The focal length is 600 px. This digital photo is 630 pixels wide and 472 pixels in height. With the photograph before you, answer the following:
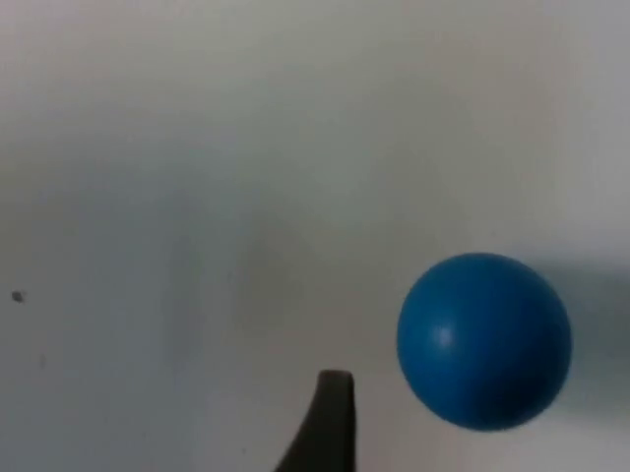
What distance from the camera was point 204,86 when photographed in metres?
0.193

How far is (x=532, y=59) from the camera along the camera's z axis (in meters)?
0.179

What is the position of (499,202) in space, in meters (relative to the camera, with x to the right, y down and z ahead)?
(0.056, -0.016, 0.182)

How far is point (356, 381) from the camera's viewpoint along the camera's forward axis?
0.628 ft

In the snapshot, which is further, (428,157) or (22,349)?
(22,349)

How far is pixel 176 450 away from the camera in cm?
20.1

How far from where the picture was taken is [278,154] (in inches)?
7.52

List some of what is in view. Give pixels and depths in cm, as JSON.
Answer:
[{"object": "blue ball", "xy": [484, 339], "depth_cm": 14.6}]

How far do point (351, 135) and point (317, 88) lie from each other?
18mm

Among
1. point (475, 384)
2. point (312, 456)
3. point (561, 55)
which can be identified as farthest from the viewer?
point (561, 55)

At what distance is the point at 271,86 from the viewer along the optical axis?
19.0 centimetres

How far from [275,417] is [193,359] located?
3.3cm

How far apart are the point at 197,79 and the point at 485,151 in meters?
0.093

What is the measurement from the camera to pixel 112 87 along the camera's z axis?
19.7cm

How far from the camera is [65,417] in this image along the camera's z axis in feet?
0.677

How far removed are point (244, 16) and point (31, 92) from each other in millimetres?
76

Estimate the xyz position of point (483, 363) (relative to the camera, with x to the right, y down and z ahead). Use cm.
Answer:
(4.1, 2.7, 14.6)

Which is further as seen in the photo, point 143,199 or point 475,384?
point 143,199
